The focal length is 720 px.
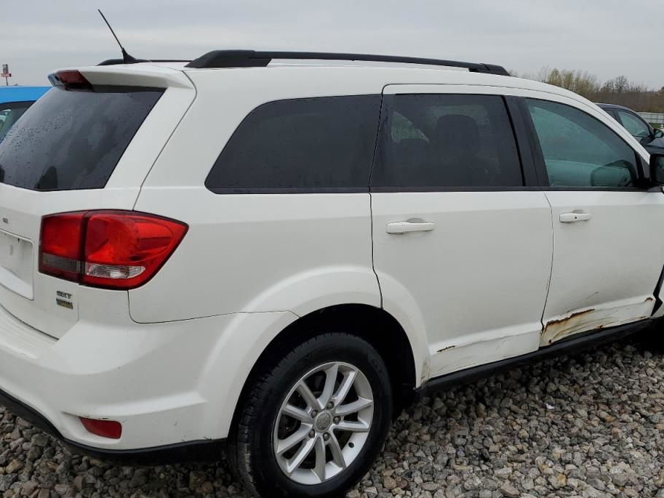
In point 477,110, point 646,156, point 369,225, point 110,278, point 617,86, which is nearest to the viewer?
point 110,278

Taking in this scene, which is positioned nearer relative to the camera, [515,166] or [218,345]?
[218,345]

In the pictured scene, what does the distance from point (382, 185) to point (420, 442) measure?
1.40m

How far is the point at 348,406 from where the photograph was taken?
9.68ft

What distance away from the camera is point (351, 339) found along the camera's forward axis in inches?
113

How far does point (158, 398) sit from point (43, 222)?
72 cm

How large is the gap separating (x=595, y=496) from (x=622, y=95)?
159 feet

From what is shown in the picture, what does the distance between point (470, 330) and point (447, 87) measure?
1.12 m

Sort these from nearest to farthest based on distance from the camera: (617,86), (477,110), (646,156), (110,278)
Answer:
1. (110,278)
2. (477,110)
3. (646,156)
4. (617,86)

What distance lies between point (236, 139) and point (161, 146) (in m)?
0.28

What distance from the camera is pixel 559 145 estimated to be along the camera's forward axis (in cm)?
375

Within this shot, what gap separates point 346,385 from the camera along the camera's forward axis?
2.91 meters

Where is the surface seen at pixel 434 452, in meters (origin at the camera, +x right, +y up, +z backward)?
(0.50, -1.00, -3.50)

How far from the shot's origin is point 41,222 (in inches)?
99.0

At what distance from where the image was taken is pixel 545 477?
3289 millimetres

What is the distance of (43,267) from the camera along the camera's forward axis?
2.54 meters

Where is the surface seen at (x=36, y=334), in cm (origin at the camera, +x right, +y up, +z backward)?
(-107, -31, -263)

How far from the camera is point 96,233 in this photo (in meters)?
2.37

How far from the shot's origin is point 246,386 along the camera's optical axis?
104 inches

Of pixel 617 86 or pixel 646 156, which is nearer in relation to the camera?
pixel 646 156

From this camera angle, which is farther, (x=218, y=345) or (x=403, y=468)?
(x=403, y=468)

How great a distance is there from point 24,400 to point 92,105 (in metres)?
1.11

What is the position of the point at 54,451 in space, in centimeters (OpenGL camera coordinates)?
(-132, -96, -344)
